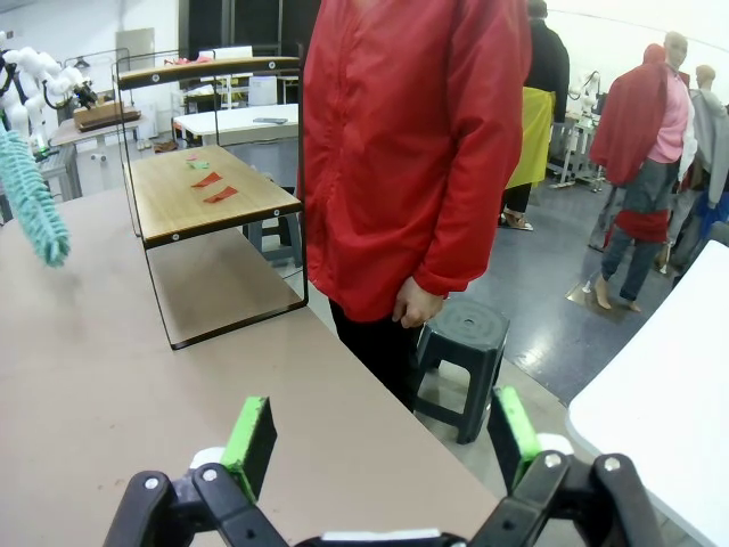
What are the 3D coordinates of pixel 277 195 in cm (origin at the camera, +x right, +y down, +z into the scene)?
(-11.7, -12.1, 53.2)

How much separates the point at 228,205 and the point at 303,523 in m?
0.380

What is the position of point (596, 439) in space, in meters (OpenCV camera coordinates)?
(0.270, 0.179, 0.404)

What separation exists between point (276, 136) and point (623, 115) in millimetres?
1780

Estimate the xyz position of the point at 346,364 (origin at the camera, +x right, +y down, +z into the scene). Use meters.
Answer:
(-0.023, 0.097, 0.503)

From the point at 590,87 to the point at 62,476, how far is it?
5964 mm

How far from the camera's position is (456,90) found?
0.532 meters

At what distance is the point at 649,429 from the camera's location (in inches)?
16.21

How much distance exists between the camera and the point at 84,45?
419.8 centimetres

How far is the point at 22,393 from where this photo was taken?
15.36 inches

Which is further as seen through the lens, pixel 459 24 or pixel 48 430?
pixel 459 24

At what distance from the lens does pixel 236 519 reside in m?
0.078

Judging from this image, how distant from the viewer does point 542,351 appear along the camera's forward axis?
72.80 inches

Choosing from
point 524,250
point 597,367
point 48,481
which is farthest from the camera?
point 524,250

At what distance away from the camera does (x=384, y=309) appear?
0.738 metres

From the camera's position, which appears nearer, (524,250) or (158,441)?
(158,441)

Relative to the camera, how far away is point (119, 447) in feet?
1.181

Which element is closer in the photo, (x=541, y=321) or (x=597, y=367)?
(x=597, y=367)

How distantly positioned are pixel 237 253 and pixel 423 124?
0.399 meters

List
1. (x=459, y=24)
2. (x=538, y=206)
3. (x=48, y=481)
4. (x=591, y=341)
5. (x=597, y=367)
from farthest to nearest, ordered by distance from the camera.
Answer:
(x=538, y=206), (x=591, y=341), (x=597, y=367), (x=459, y=24), (x=48, y=481)

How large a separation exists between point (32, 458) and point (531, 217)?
3.604 meters

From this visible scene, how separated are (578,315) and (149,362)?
2.210 m

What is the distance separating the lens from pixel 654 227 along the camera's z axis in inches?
72.52
